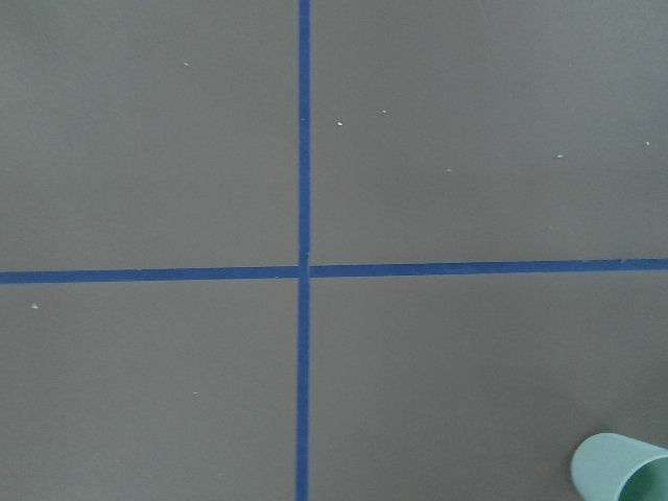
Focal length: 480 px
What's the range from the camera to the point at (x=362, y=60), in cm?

~42.8 cm

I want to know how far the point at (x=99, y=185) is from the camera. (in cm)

~42.2 cm

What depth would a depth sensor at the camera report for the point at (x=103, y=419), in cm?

~40.5 cm

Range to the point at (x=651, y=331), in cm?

~40.5 cm

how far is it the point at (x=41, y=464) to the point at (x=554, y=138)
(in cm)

~51.7 cm

